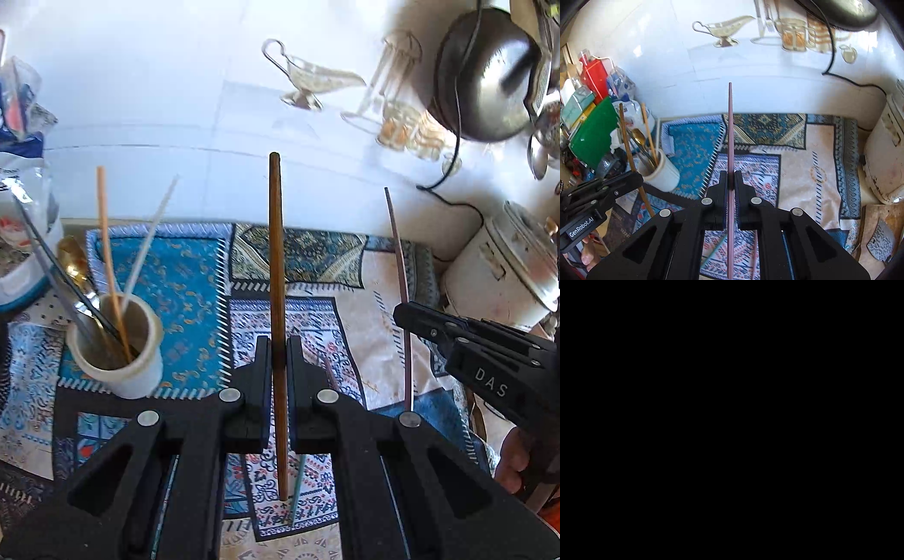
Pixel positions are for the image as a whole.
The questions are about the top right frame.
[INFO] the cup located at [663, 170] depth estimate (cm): 27.3
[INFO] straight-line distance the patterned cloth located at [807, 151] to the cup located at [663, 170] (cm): 37.0
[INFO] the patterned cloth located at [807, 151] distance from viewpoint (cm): 31.6
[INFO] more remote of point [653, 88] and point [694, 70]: point [653, 88]
